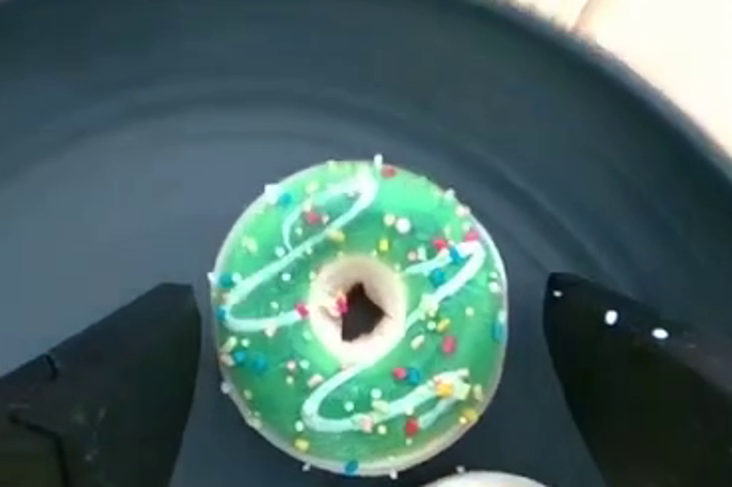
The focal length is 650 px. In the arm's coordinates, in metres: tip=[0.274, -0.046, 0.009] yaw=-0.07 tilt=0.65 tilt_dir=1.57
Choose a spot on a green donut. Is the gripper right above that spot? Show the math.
Green donut: pixel (357, 315)
Where the gripper would land: (375, 299)
Offset right in the image ≈ -0.003 m
Offset up in the image ≈ -0.002 m
Image right, in the arm's axes = (cos(yaw), sin(yaw)) = (cos(-0.07), sin(-0.07)) = (0.998, -0.070)
Image up, in the arm's axes = (-sin(yaw), cos(yaw)) = (0.070, 0.998)
Move = offset right × image right + offset up × image up = -0.003 × (0.998, -0.070) + (-0.002) × (0.070, 0.998) = (-0.003, -0.002) m
Target = tip + move = (0.274, -0.046) + (-0.003, -0.002) = (0.271, -0.048) m
Distance to move = √((-0.003)² + (-0.002)²) = 0.004 m
Lined up (within 0.02 m)? 0.004 < 0.02, so yes
